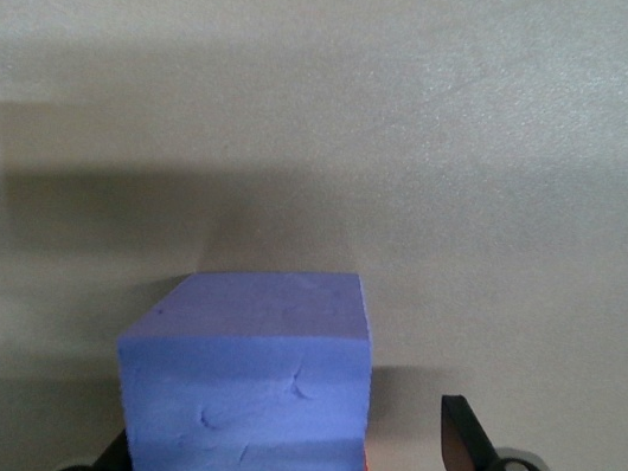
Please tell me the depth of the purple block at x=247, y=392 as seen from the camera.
10.5 cm
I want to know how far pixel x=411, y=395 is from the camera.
17.0 cm
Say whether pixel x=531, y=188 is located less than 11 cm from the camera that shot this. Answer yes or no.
No
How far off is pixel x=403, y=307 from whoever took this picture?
16.4 cm
